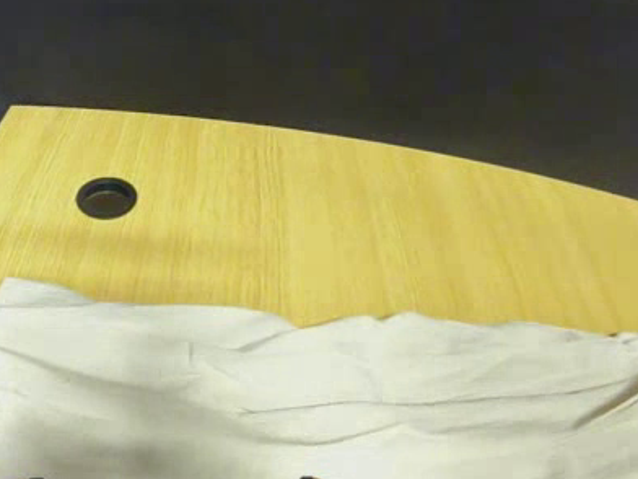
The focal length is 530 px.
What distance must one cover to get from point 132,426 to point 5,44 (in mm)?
432

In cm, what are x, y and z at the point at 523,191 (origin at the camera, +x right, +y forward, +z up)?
(27.8, 66.1, 7.4)

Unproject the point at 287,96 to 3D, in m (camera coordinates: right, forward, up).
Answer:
(-0.028, 0.539, 0.172)

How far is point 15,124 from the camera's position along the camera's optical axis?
0.527 m

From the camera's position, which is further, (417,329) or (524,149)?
(524,149)

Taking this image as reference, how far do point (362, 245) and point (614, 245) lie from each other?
38.8 centimetres

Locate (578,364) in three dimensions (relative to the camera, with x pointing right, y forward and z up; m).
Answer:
(0.250, 0.432, -0.121)

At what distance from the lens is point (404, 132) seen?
0.598 meters

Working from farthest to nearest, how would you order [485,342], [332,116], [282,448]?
[332,116] > [485,342] > [282,448]

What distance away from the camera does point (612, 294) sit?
1.816ft

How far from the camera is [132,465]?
0.947ft

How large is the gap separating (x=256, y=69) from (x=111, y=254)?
0.257 m

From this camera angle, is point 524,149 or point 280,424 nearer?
point 280,424

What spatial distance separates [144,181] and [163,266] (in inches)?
5.08

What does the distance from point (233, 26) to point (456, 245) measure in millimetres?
334

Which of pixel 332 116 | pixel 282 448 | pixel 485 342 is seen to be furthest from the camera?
pixel 332 116

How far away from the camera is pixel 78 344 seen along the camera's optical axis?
33.6 centimetres

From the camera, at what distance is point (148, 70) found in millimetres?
491

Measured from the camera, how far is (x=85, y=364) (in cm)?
33.0

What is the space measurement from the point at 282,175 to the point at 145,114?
0.191 metres

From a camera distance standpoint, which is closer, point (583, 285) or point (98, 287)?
point (98, 287)

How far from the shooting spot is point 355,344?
1.306ft

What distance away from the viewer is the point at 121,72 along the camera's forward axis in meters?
0.488
